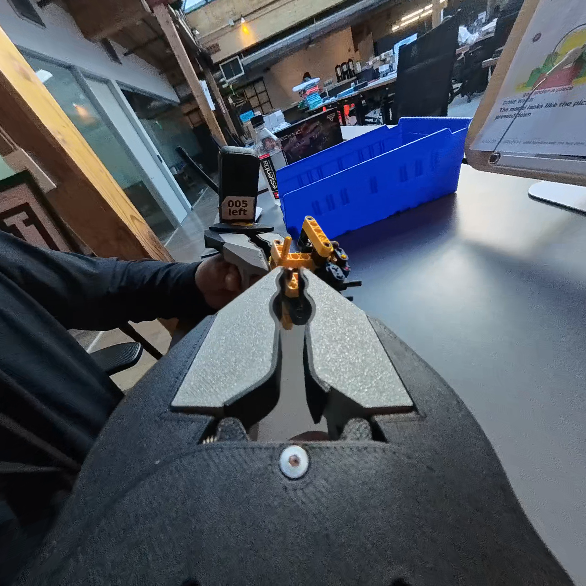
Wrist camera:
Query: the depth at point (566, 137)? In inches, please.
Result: 9.0
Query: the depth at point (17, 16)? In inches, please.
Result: 102.8
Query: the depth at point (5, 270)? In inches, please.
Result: 12.0
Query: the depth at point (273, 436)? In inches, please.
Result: 8.0
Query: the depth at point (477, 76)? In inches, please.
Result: 136.4
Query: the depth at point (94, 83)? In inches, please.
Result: 141.1
